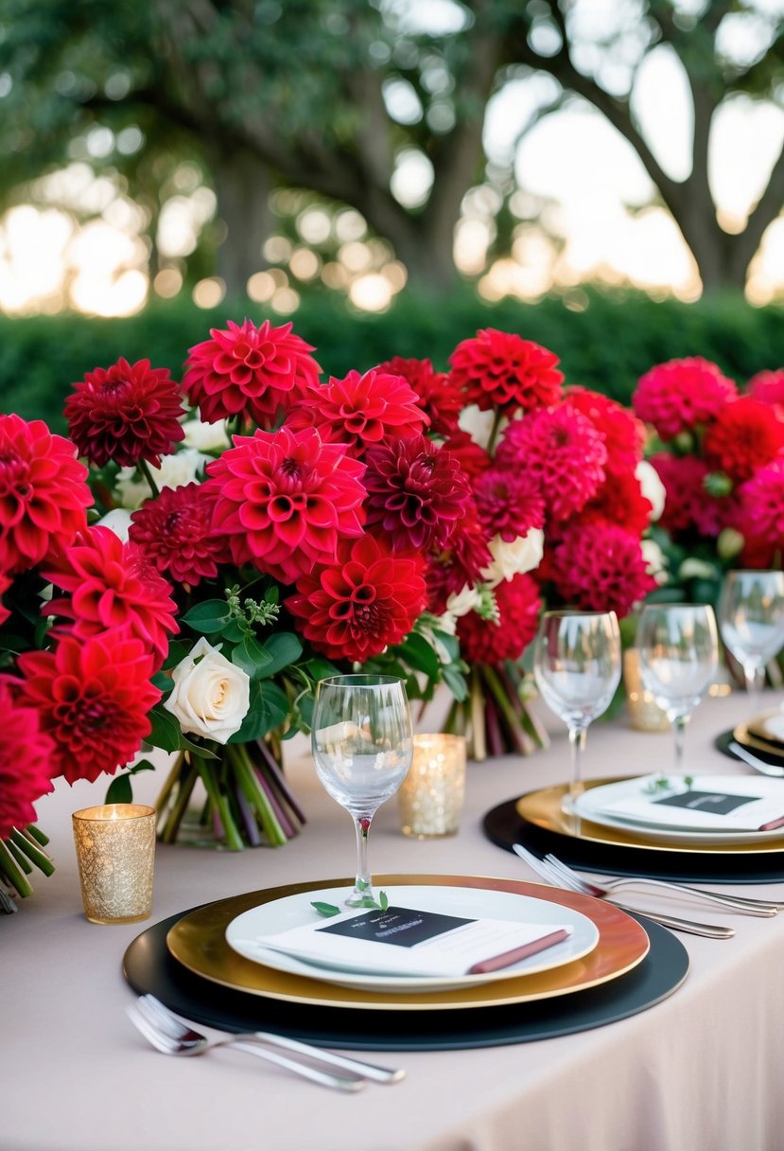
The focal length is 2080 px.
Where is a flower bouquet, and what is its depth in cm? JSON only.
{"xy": [530, 518], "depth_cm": 212.4}
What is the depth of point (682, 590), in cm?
279.1
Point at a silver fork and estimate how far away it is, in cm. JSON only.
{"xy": [272, 1040], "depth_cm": 132.2}
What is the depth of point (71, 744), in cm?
145.7
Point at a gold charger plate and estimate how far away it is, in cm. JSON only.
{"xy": [270, 982], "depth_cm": 139.2}
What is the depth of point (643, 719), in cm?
243.0
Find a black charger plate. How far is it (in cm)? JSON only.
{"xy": [404, 1023], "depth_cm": 135.1}
